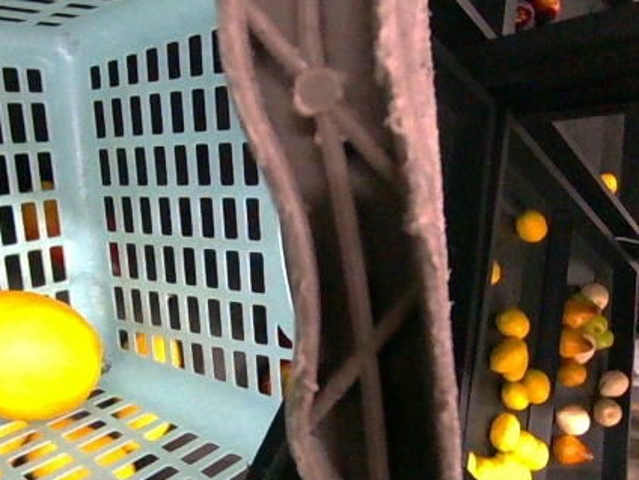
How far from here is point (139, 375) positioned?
1.107 feet

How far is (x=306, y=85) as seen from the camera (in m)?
0.073

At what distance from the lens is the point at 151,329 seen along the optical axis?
0.329 meters

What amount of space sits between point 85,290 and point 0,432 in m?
0.090

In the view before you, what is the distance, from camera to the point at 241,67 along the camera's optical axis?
72mm

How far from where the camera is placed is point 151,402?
327 millimetres

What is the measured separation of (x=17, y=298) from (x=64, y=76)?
12.5 centimetres

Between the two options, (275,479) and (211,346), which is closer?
(275,479)

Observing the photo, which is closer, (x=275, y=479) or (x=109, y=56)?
(x=275, y=479)

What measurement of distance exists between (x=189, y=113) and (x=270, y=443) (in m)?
0.228

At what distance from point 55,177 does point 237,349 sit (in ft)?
0.464

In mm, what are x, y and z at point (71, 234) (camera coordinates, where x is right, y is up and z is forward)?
(-143, 3, 338)

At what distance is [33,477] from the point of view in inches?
10.59

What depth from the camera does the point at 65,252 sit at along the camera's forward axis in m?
0.336

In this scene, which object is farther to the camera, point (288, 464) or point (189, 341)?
point (189, 341)

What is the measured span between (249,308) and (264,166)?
22.0 centimetres

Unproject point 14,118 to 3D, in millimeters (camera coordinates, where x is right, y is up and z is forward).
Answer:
(-160, 64, 307)

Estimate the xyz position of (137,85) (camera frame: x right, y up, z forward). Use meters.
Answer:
(-0.090, 0.077, 0.297)

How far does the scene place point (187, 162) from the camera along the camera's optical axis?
29.1 cm

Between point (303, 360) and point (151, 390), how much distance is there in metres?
0.285

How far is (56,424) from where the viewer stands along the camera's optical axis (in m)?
0.308
